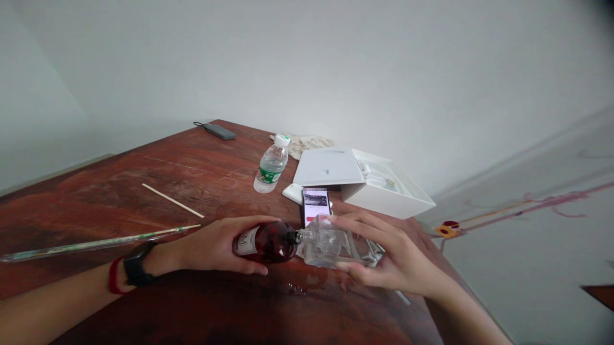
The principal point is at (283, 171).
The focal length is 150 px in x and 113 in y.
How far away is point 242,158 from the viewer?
1.903ft

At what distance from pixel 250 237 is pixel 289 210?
202mm

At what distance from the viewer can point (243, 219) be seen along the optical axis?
0.772 ft

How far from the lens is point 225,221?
0.24 metres

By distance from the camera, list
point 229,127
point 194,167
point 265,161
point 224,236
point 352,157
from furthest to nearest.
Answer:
point 229,127, point 352,157, point 194,167, point 265,161, point 224,236

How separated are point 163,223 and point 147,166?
24.0 cm

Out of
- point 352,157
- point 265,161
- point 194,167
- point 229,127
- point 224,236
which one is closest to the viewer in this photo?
point 224,236

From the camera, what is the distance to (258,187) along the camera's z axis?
433 millimetres

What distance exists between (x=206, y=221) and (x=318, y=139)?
2.455 ft

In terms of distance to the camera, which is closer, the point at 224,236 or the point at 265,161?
the point at 224,236

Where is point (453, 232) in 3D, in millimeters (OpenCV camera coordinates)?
(1139, 541, 1006)

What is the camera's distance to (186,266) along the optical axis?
0.643 ft

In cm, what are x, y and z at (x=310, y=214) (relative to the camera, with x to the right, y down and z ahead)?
(7.0, 14.5, 38.6)

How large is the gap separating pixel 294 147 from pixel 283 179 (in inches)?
10.48

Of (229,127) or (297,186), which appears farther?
(229,127)

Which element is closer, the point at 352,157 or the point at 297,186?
the point at 297,186

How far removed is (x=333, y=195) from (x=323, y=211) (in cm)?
13.6

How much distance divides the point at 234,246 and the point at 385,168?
714 mm

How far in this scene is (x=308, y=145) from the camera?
2.530ft

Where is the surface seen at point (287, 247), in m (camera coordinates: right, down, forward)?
(0.005, 0.149, 0.222)

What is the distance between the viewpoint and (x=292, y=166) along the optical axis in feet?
1.98

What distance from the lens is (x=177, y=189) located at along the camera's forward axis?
37.7cm

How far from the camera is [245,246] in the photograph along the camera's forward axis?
218 mm
